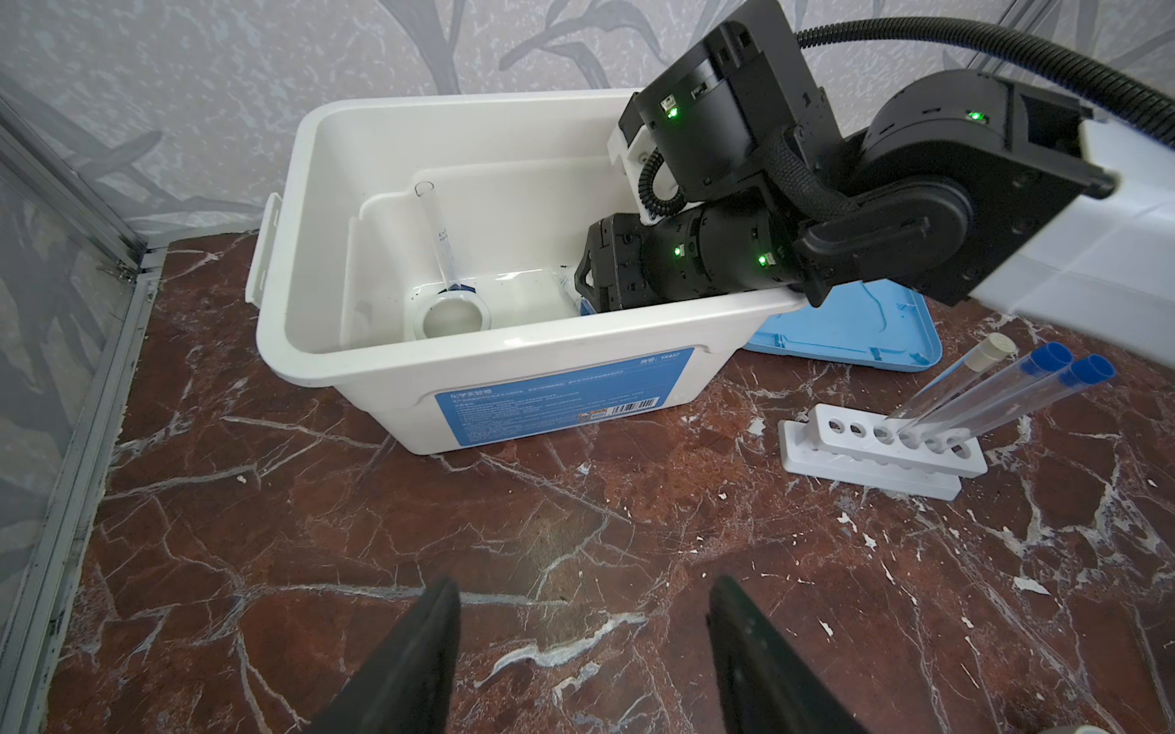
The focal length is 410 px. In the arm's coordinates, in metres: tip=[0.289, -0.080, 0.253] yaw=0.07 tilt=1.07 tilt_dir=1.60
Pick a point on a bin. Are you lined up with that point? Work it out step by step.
Bin: pixel (511, 154)
Where the gripper would land if lowered vertically: (553, 649)
Gap right in the image ~ -0.054 m
Gap up in the image ~ 0.344 m
Image right, in the arm's axes = (cos(yaw), sin(yaw)) = (cos(0.07), sin(0.07)) = (0.998, 0.070)
Image up, in the arm's axes = (-sin(yaw), cos(yaw)) = (-0.070, 0.998)
Move = gap right * image right + gap up * image up = -0.054 * (0.998, 0.070) + 0.344 * (-0.070, 0.998) = (-0.078, 0.340) m
Goal = tip + move = (0.289, -0.080) + (-0.078, 0.340) = (0.211, 0.260) m
Distance to move = sqrt((-0.078)**2 + 0.340**2) = 0.349 m
Lined up (within 0.02 m)? 0.349 >= 0.02, so no
